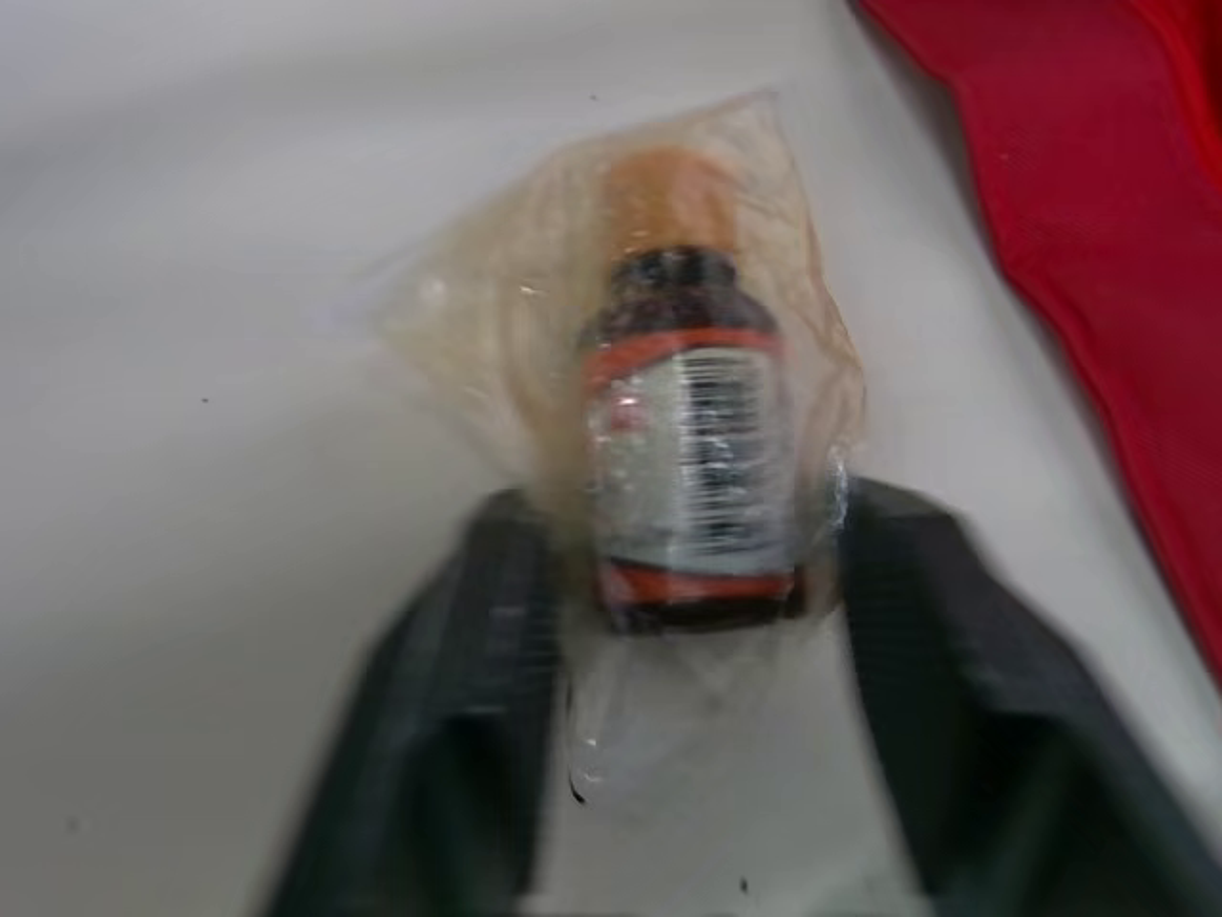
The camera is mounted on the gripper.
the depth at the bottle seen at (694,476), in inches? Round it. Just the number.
3
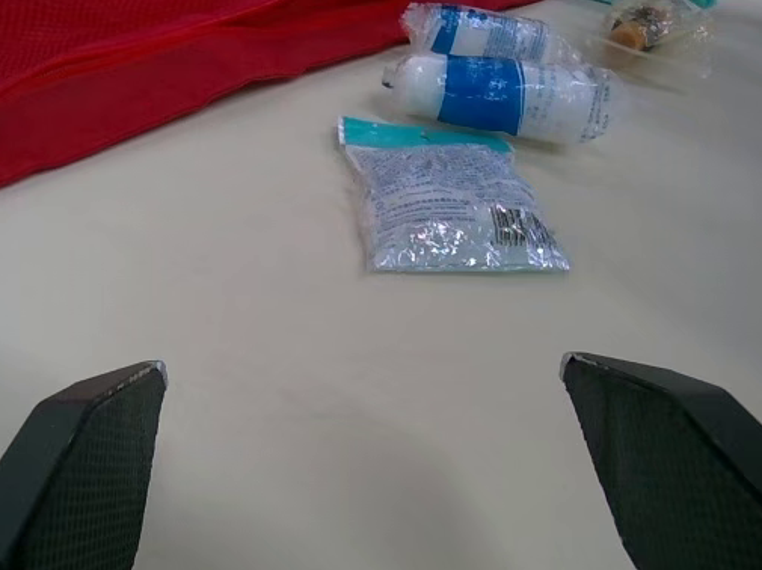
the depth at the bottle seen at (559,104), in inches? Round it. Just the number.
10
